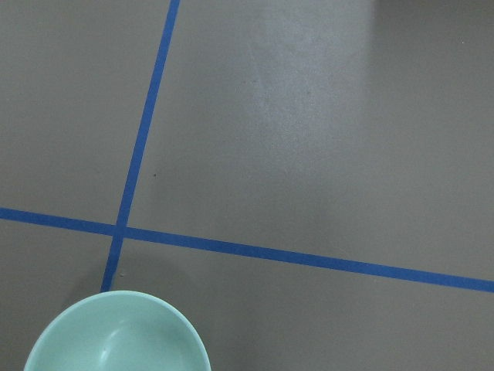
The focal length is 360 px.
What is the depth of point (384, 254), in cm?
33.3
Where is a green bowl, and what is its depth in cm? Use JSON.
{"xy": [113, 330], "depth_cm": 30.2}
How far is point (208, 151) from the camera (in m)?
0.350
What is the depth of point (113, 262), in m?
0.326
